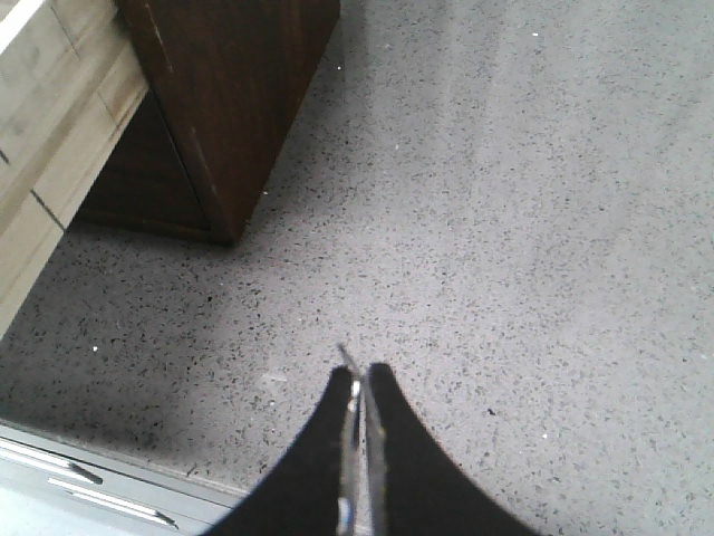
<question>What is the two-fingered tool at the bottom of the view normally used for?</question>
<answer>It is normally used for grasping and moving objects.</answer>
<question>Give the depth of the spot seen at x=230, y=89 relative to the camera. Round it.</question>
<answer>Somewhere near 0.28 meters.</answer>
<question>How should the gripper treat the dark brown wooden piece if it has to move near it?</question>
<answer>Approach it slowly and avoid scraping its edges or corner.</answer>
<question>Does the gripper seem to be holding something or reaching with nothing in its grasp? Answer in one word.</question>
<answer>Reaching</answer>
